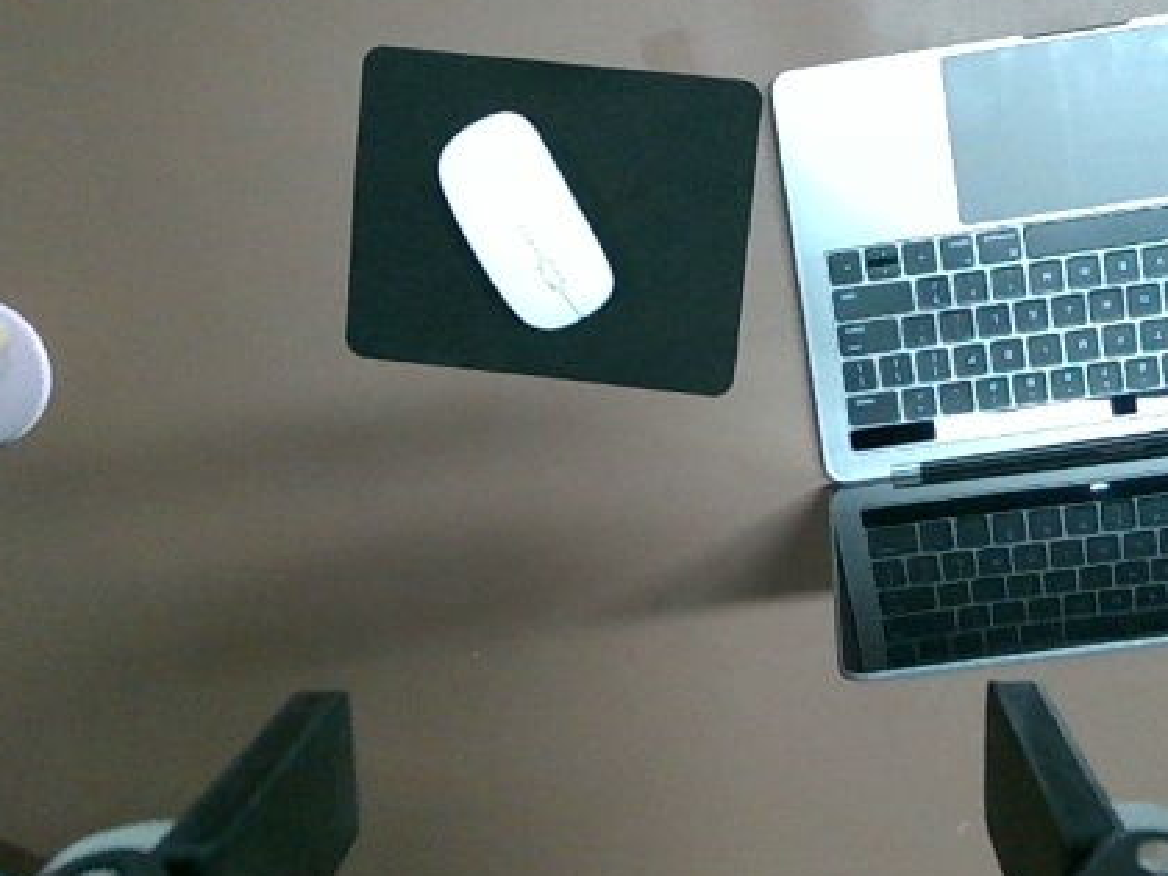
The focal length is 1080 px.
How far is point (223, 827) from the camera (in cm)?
11.5
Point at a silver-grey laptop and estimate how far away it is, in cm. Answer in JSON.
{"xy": [1083, 248], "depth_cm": 53.6}
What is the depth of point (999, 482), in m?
0.52
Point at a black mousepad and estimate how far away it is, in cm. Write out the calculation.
Position in the image: (657, 151)
Endpoints: (355, 200), (747, 240)
Apparent size = √((747 − 355)² + (240 − 200)²) = 394 px
True size ≈ 20.5 cm
Distance = focal length × true size / apparent size = 1080 × 20.5 / 394 = 56.2 cm
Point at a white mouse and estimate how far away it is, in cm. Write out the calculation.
Position in the image: (515, 207)
Endpoints: (470, 127), (577, 322)
Apparent size = √((577 − 470)² + (322 − 127)²) = 222 px
True size ≈ 11.0 cm
Distance = focal length × true size / apparent size = 1080 × 11.0 / 222 = 53.5 cm
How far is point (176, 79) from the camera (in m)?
0.56
